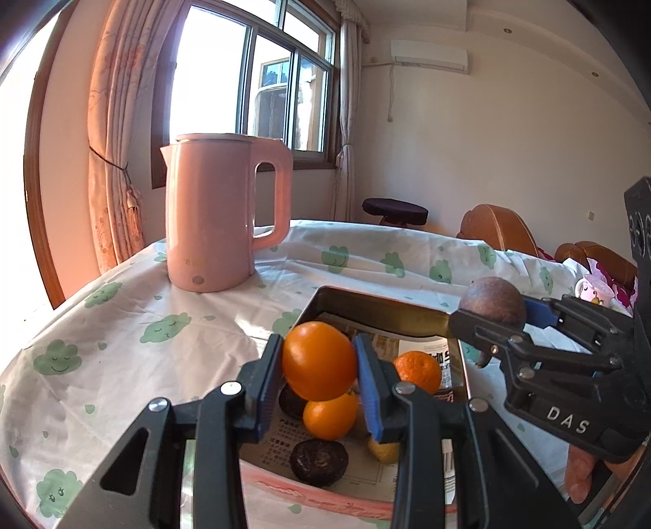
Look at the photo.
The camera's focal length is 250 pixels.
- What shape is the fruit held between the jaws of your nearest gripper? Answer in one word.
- Round
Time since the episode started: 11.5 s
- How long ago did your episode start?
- 11.5 seconds ago
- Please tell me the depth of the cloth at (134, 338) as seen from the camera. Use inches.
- 8.6 in
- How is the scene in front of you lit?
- Bright daylight comes in through the windows, which look washed out in places.
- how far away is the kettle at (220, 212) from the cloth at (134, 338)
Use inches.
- 7.5 in
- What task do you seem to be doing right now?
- I seem to be picking up an orange from, or placing it into, a tray of fruit.
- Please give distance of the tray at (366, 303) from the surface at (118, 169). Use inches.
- 33.3 in
